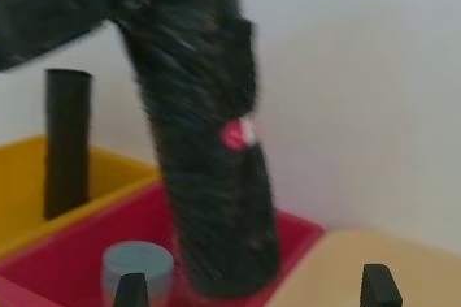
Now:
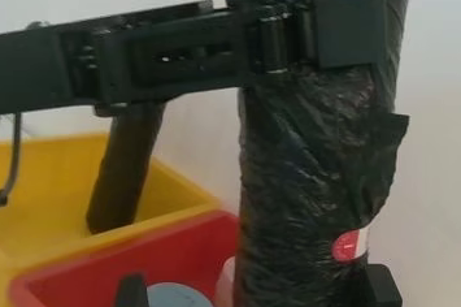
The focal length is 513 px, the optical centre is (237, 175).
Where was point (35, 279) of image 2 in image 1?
[5, 265]
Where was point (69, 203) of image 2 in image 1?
[24, 206]
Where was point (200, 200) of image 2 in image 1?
[144, 173]
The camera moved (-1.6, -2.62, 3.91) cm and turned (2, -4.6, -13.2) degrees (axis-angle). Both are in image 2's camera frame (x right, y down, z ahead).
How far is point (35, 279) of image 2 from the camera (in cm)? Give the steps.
Match in image 1: (5, 265)
Lens distortion: small
With the camera's turn undone = (5, 265) rotated by (-2, 4.6, 13.2) degrees = (36, 231)
Disparity in y = 231 - 279 = -48 px
Pixels from centre = 231 - 175 = 56 px
Depth = (focal length * move down - pixels from centre * move ahead) / disparity = (513 * (-2.62) - 56 * 3.91) / (-48) = (-1344.06 - 218.96) / (-48) = -1563.02 / (-48) = 32.6 cm
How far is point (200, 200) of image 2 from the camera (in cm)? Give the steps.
Match in image 1: (144, 173)
Lens distortion: small
With the camera's turn undone = (144, 173) rotated by (-2, 4.6, 13.2) degrees = (187, 174)
Disparity in y = 174 - 200 = -26 px
Pixels from centre = 174 - 175 = -1 px
Depth = (focal length * move down - pixels from centre * move ahead) / disparity = (513 * (-2.62) - (-1) * 3.91) / (-26) = (-1344.06 - (-3.91)) / (-26) = -1340.15 / (-26) = 51.5 cm
